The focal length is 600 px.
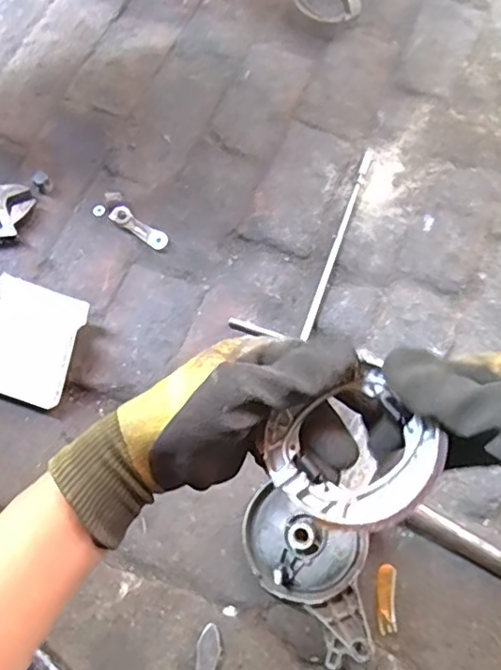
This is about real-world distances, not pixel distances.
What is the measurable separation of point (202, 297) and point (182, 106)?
0.290 meters

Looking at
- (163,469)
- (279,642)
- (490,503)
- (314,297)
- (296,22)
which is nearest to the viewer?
(163,469)

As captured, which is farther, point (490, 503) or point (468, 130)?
point (468, 130)

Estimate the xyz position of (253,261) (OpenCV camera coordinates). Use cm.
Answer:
(0.4, -9.1, 75.6)

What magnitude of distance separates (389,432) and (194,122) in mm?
602

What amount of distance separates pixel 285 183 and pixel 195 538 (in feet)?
1.508

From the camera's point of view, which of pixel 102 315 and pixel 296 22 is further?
pixel 296 22

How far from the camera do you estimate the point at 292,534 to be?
0.596 meters

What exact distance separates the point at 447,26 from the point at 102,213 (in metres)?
0.588

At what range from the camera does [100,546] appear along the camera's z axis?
34.8 cm

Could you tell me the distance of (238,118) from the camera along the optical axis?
835mm

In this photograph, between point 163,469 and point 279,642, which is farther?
point 279,642

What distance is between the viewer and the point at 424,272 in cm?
76.2

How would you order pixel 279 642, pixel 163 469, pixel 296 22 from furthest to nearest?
1. pixel 296 22
2. pixel 279 642
3. pixel 163 469

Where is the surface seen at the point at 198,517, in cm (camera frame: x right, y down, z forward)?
(-5.6, 19.4, 63.4)

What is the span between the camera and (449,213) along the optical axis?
2.617ft

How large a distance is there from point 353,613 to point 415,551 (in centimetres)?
11.4

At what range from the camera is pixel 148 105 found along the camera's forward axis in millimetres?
841

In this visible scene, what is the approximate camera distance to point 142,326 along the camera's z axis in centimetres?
71.5

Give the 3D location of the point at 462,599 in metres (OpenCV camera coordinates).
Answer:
(0.220, 0.275, 0.620)

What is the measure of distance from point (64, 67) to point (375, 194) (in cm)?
47.2

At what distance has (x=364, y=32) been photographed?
2.981 ft

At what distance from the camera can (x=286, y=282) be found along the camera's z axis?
2.444ft
